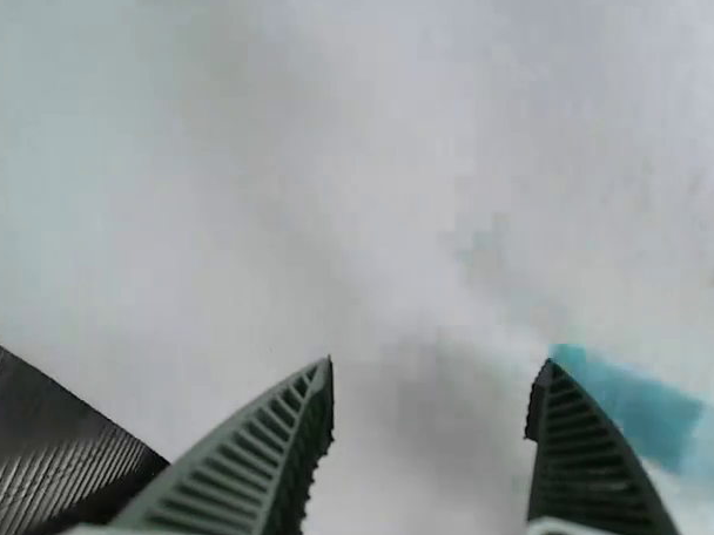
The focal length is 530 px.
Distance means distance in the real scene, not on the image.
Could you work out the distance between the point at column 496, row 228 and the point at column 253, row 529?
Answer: approx. 0.222m
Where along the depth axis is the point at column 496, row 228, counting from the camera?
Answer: approx. 0.274m
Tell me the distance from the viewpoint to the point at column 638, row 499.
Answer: approx. 0.079m
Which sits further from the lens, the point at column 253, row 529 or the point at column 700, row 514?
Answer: the point at column 700, row 514
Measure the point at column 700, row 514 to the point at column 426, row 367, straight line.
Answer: approx. 0.145m
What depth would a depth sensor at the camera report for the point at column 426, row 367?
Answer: approx. 0.280m
